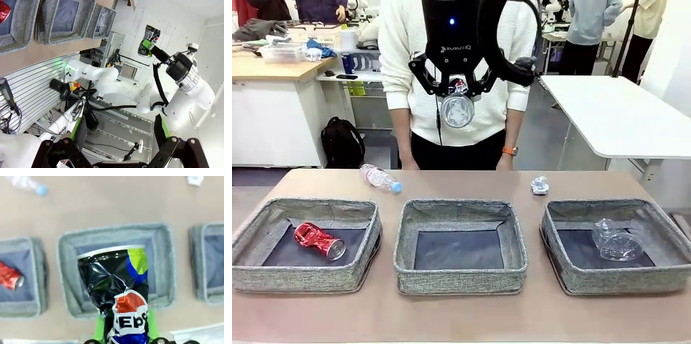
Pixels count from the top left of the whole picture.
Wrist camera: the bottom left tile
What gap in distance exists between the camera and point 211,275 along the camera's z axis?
513mm

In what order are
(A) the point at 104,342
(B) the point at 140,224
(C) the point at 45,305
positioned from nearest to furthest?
(A) the point at 104,342, (B) the point at 140,224, (C) the point at 45,305

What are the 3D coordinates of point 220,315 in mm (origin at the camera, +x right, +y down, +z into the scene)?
(363, 180, 525)

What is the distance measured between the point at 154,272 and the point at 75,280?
0.726ft

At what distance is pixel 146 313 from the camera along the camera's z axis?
0.383 ft

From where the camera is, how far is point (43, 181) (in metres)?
0.515

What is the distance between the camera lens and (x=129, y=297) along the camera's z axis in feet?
0.388

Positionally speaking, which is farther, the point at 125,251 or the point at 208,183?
the point at 208,183

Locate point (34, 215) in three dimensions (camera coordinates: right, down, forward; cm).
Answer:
(-23.5, -13.7, 52.0)

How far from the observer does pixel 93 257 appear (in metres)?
0.122

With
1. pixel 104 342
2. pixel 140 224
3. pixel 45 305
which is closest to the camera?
pixel 104 342

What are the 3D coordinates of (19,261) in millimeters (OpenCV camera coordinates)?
(-281, 1, 518)

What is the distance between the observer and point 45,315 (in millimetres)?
530

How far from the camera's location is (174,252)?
441mm

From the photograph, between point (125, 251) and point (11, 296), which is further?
point (11, 296)

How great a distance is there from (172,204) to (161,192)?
4.7 cm

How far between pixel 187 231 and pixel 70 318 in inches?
17.11

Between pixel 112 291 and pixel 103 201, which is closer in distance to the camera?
pixel 112 291

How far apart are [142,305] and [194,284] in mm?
461

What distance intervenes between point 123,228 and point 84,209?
136 mm

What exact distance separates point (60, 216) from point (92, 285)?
44.3cm

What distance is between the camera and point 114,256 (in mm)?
122

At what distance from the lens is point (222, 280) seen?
0.514 meters
